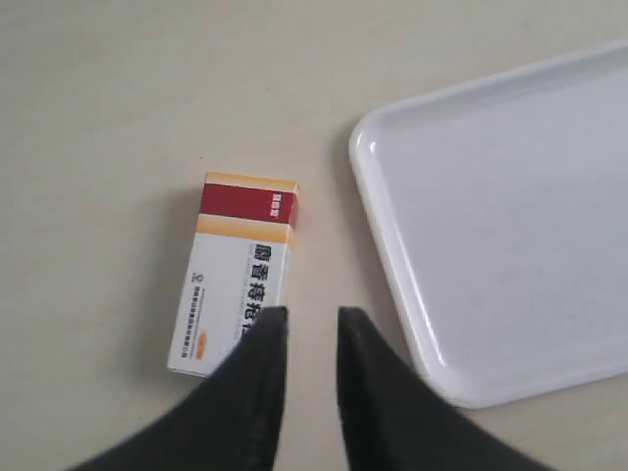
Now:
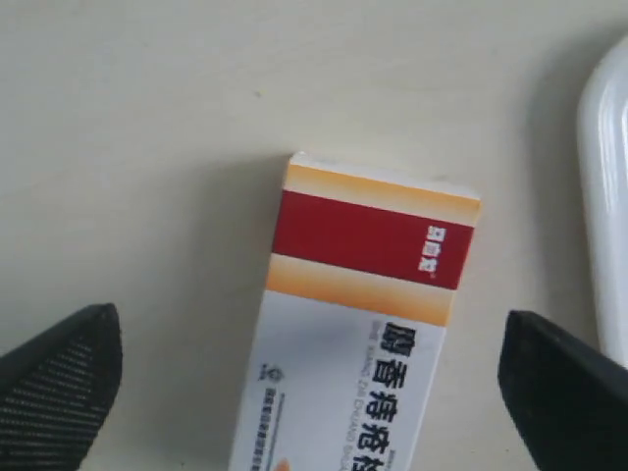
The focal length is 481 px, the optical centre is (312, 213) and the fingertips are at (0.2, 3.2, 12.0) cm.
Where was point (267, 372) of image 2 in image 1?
[195, 277]
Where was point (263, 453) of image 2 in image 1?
[192, 327]
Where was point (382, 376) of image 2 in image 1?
[255, 274]
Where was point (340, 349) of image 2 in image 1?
[234, 260]
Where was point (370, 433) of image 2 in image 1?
[251, 308]
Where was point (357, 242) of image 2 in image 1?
[240, 204]
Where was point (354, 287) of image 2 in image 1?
[239, 227]
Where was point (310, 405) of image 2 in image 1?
[218, 294]
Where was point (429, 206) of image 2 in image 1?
[272, 185]
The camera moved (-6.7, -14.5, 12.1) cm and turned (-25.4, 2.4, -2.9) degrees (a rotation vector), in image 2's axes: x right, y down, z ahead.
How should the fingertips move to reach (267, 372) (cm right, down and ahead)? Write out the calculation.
In image 1: (195, 277)
Lens distortion: small
Without the rotation = (195, 277) rotated by (25.4, -2.4, 2.9) degrees = (170, 51)
Disparity in y = 51 − 372 = -321 px
Pixels from centre = 51 − 213 = -162 px
Depth = (focal length × move down − pixels from centre × move ahead) / disparity = (481 × (-14.5) − (-162) × 12.1) / (-321) = (-6974.5 − (-1960.2)) / (-321) = -5014.3 / (-321) = 15.6 cm
Right of the camera = (x − centre x) × depth / focal length = (267 − 312) × 15.6 / 481 = -1.5 cm
Down from the camera = (y − centre y) × depth / focal length = (372 − 213) × 15.6 / 481 = 5.2 cm
Offset = (right, down, depth) − fingertips = (-1.5, 5.2, 15.6) − (0.2, 3.2, 12.0) = (-1.7, 2.0, 3.6) cm
Between the fingers? no
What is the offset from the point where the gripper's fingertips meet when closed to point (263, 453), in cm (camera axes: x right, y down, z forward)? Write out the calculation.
In image 1: (192, 327)
Lens distortion: small
Without the rotation = (192, 327) rotated by (25.4, -2.4, 2.9) degrees = (170, 103)
Disparity in y = 103 − 453 = -350 px
Pixels from centre = 103 − 213 = -110 px
Depth = (focal length × move down − pixels from centre × move ahead) / disparity = (481 × (-14.5) − (-110) × 12.1) / (-350) = (-6974.5 − (-1331)) / (-350) = -5643.5 / (-350) = 16.1 cm
Right of the camera = (x − centre x) × depth / focal length = (263 − 312) × 16.1 / 481 = -1.6 cm
Down from the camera = (y − centre y) × depth / focal length = (453 − 213) × 16.1 / 481 = 8.0 cm
Offset = (right, down, depth) − fingertips = (-1.6, 8.0, 16.1) − (0.2, 3.2, 12.0) = (-1.8, 4.8, 4.1) cm
Between the fingers? no
